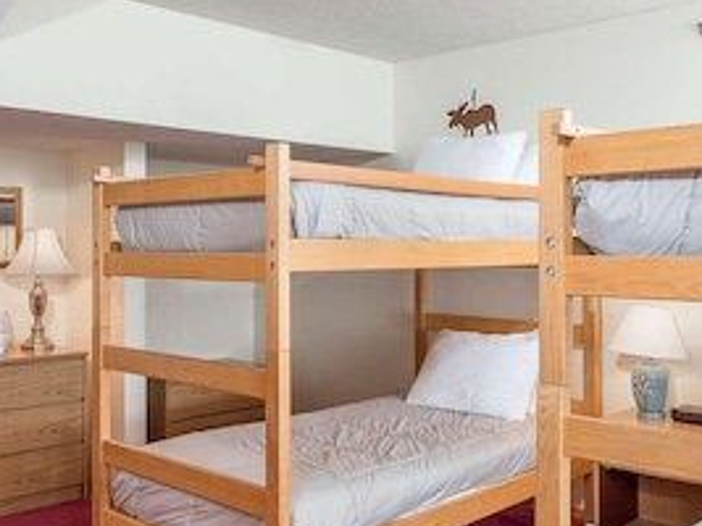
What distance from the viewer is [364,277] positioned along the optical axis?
17.1 feet

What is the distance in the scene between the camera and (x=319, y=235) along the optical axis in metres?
2.52

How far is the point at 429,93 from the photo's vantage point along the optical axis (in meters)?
4.65

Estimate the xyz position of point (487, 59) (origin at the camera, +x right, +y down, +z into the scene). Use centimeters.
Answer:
(73, -109, 437)

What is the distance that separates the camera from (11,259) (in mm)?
4418

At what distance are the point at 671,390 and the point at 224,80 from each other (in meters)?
2.53

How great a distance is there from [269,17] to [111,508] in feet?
7.45

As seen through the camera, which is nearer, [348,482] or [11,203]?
[348,482]

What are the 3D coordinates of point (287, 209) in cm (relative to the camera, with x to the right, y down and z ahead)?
(-19, -16, 239)

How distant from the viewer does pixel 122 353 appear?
119 inches

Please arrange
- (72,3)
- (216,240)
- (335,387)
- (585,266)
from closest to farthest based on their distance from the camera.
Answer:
(585,266), (216,240), (72,3), (335,387)

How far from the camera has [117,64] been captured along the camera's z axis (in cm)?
352

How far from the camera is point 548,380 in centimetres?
169

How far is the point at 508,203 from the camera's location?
3447mm

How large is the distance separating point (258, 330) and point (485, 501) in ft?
9.03

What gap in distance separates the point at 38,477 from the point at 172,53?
2.19 m

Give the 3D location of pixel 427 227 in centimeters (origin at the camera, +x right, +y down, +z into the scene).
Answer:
(27, -13, 296)

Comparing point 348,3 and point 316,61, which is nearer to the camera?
point 348,3

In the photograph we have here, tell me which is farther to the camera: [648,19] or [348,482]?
[648,19]

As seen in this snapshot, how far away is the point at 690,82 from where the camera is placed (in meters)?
3.66

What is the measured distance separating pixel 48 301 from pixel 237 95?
5.50ft

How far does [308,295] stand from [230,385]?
2.84m

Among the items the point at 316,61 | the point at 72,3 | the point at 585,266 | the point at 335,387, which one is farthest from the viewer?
the point at 335,387
